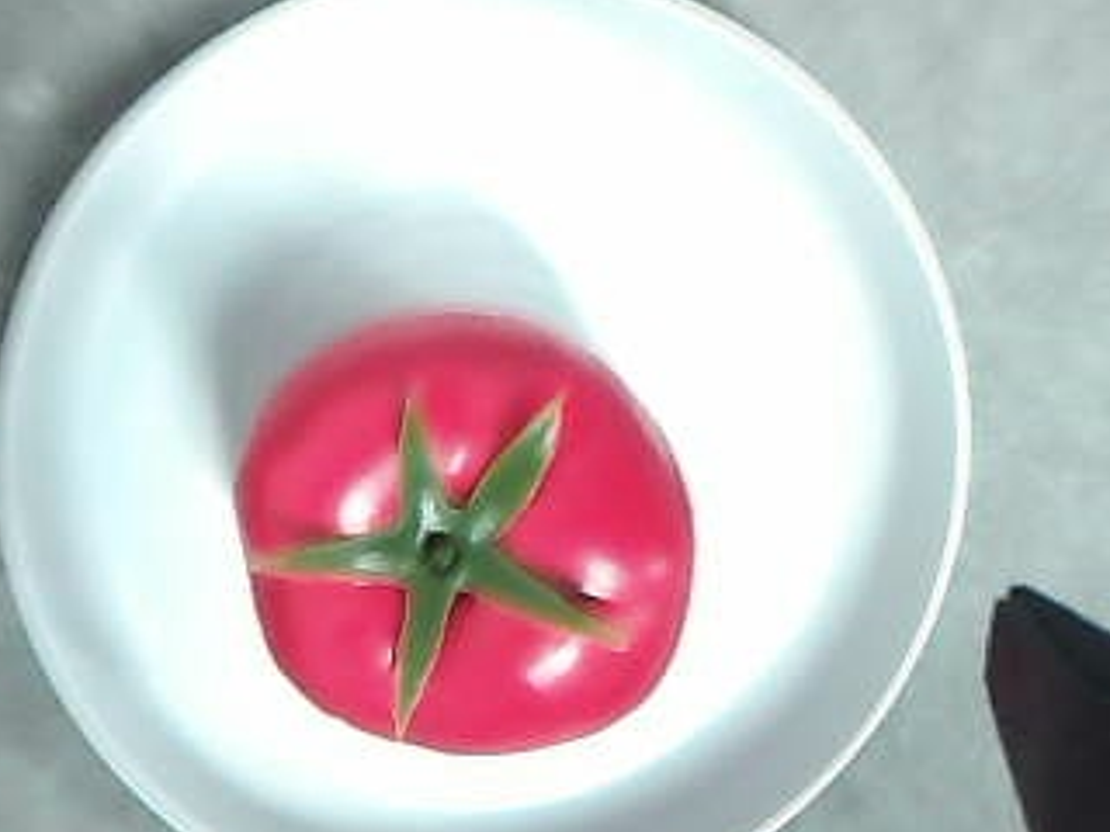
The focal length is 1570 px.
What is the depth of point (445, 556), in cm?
24.9
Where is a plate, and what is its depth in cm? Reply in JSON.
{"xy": [546, 140], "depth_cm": 30.6}
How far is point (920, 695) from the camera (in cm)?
32.6
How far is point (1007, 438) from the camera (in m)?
0.32
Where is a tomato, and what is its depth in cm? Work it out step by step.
Location: (463, 504)
Opposite edges: (426, 316), (510, 752)
Size in pixels = √((510 - 426)² + (752 - 316)²) = 444 px
Physical size ≈ 7.4 cm
Depth = focal length · physical size / size in pixels = 1570 · 7.4 / 444 = 26.2 cm
